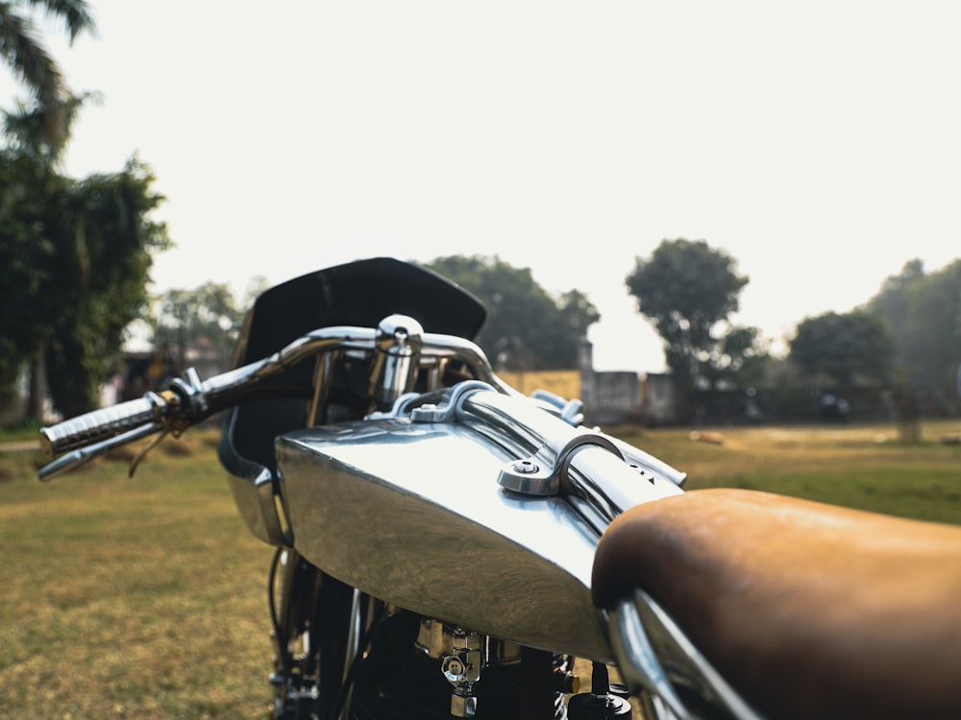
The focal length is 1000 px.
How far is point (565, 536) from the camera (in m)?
0.635
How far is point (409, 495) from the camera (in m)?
0.691
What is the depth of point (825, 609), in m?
0.465
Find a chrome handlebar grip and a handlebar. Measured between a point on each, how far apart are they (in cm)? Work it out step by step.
Chrome handlebar grip: at (103, 423), depth ~ 95.3 cm
Handlebar: at (231, 393), depth ~ 102.2 cm
Difference in the image plane ~ 10.8 cm
Depth difference = 102.2 - 95.3 = 6.9 cm
Distance = sqrt(difference in the image plane**2 + depth difference**2) = sqrt(10.8**2 + 6.9**2) = 12.8 cm
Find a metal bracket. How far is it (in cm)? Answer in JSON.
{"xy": [550, 468], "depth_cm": 68.5}
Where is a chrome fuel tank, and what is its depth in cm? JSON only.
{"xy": [449, 528], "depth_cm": 66.7}
